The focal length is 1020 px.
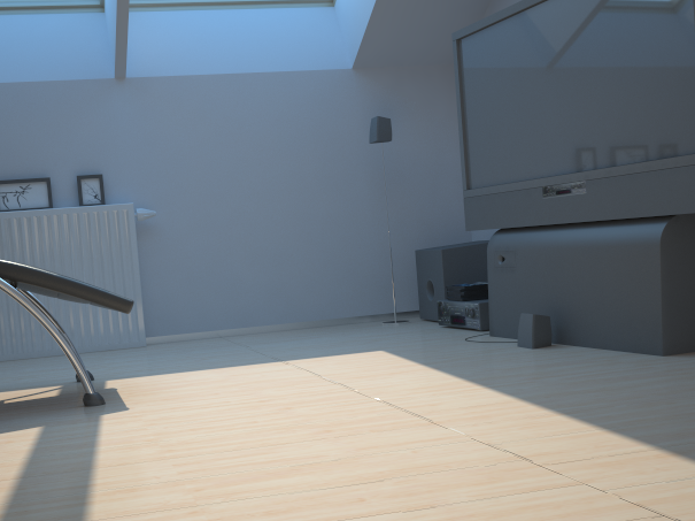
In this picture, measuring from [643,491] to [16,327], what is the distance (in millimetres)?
4224

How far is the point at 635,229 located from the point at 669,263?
0.66ft

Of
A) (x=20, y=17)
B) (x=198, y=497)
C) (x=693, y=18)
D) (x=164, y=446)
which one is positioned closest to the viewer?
(x=198, y=497)

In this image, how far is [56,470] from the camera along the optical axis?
242cm

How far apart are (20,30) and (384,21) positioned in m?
2.05

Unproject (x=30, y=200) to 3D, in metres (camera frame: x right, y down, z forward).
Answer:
(-1.73, -0.33, 5.50)

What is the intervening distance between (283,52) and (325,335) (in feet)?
5.71

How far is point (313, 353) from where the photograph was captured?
4.60 metres

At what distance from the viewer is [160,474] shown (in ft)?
7.54

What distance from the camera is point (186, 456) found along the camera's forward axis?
8.16ft

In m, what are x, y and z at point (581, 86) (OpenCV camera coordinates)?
(0.91, -0.68, 4.08)

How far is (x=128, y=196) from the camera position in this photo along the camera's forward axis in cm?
570

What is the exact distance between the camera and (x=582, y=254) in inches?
160

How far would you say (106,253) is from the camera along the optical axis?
554cm

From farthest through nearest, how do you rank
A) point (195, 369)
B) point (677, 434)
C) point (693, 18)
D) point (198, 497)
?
point (195, 369), point (693, 18), point (677, 434), point (198, 497)

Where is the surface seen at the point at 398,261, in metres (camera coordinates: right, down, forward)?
(0.30, 0.01, 6.16)

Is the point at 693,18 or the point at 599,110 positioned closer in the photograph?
the point at 693,18

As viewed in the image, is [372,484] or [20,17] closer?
[372,484]

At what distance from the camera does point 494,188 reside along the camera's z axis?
4.72 metres

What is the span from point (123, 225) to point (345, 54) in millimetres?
1691

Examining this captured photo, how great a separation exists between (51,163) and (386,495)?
13.5ft

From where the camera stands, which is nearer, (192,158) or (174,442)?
(174,442)

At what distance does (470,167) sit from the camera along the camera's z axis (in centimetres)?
494
